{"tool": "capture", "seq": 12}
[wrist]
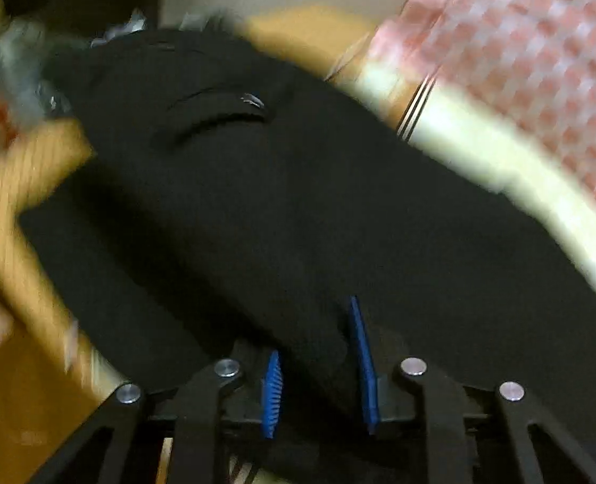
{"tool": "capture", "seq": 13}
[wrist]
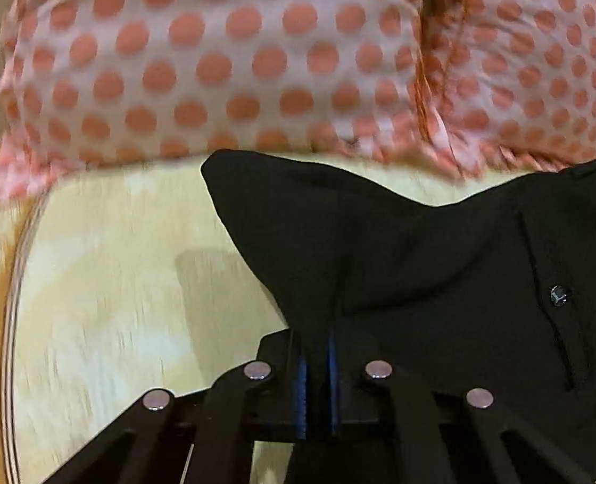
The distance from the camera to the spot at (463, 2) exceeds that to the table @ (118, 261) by 4.1 cm.
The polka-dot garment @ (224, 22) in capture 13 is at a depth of 20.0 cm.
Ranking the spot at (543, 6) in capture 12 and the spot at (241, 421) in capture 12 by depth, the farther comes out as the spot at (543, 6) in capture 12.
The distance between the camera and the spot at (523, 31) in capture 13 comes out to 22.6 cm.
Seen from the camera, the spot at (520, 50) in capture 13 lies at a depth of 24.1 cm.
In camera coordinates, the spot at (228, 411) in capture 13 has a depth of 6.6 cm.
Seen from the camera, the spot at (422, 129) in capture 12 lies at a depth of 28.3 cm.
